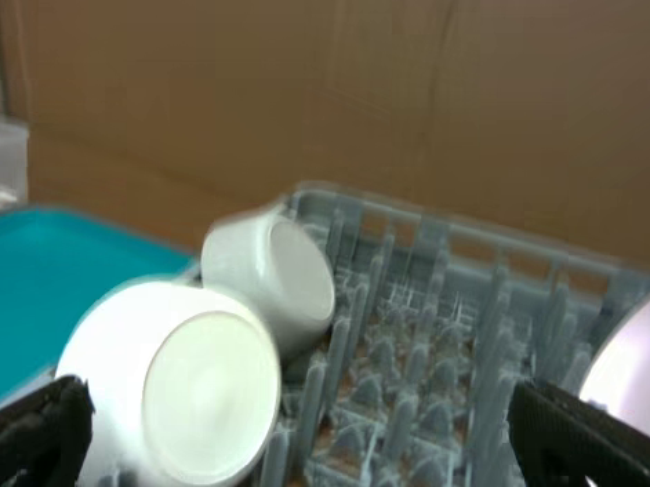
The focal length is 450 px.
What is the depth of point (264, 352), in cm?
24.3
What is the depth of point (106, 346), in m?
0.20
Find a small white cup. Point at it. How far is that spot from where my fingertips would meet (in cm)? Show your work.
Where the fingertips would meet: pixel (298, 400), depth ≈ 9.5 cm
Small white cup: pixel (265, 264), depth ≈ 30.0 cm
Forward = object depth - fingertip depth = 30.0 - 9.5 = 20.5 cm
Right of the fingertips ≈ -2.3 cm
Down from the fingertips ≈ -1.6 cm
Distance = √(forward² + right² + down²) = √(20.5² + (-2.3)² + (-1.6)²) = 20.7 cm
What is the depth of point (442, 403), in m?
0.33
